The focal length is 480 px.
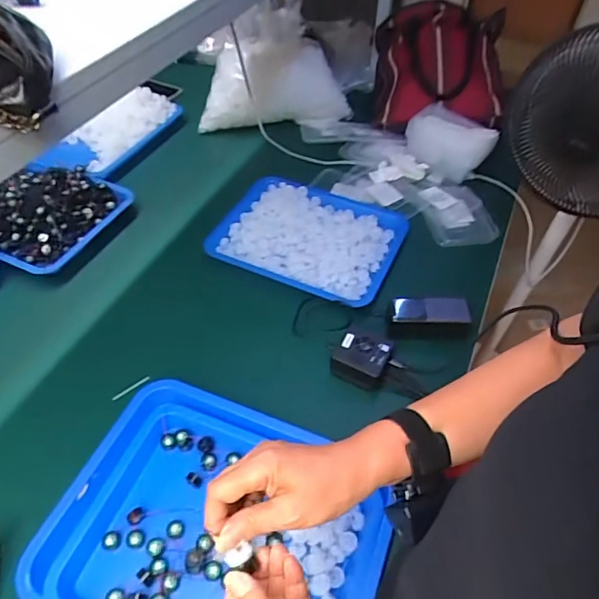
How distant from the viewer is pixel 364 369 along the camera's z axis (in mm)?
704

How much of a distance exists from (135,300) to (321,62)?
674 mm

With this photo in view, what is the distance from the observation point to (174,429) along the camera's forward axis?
65.5 cm

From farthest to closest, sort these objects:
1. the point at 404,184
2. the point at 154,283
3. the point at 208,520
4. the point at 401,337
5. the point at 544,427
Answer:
the point at 404,184 > the point at 154,283 > the point at 401,337 > the point at 208,520 > the point at 544,427

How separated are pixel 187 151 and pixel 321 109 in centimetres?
32.4

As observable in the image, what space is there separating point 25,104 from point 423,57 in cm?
100.2

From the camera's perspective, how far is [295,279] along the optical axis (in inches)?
32.62

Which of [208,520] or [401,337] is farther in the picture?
[401,337]

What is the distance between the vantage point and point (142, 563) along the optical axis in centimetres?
55.5

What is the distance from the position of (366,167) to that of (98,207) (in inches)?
22.01

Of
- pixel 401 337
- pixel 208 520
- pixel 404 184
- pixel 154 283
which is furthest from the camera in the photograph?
pixel 404 184

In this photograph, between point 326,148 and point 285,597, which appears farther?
point 326,148

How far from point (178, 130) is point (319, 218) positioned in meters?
0.40

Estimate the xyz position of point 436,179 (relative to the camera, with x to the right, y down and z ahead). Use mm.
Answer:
(292, -255, 1013)

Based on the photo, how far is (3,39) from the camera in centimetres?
36.9

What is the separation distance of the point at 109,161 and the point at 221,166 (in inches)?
9.65

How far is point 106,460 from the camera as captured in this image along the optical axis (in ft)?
2.07

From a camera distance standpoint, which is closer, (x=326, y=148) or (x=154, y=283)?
(x=154, y=283)

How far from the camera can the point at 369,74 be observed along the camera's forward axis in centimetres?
118.9

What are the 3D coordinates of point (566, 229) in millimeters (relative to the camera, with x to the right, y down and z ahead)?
(584, -154, 1041)

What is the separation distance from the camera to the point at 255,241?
883mm

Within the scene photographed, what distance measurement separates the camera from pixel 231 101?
1.03 metres

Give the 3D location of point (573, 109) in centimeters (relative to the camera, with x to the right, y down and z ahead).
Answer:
(44.7, -31.0, 77.8)
